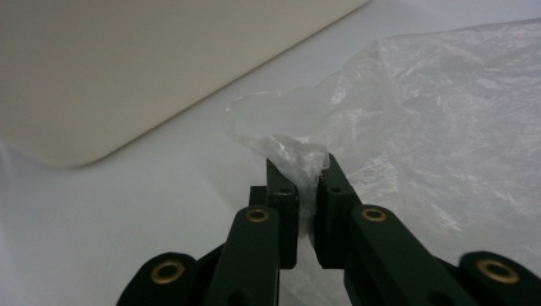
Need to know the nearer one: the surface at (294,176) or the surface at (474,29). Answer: The surface at (294,176).
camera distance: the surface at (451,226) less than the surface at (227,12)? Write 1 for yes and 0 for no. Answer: 1
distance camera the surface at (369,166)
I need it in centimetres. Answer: 13.9 centimetres.
